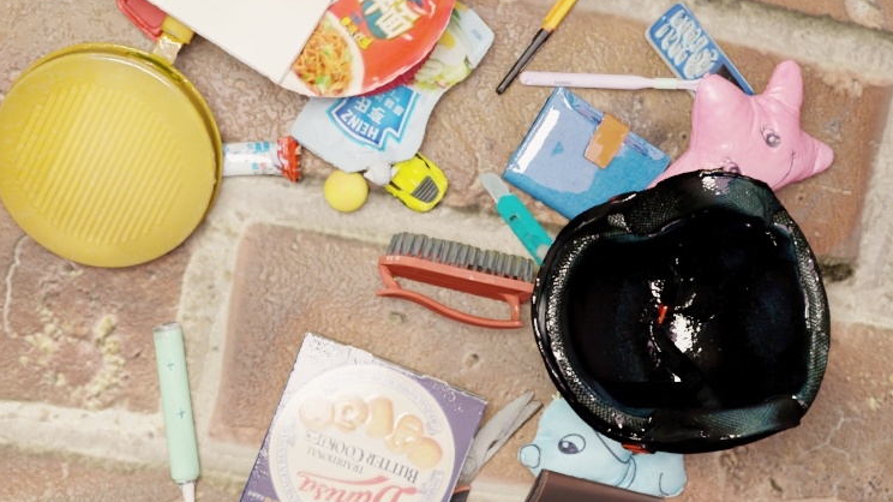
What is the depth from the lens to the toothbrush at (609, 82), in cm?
105.2
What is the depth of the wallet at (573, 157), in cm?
105.4
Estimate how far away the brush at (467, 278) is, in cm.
102.5
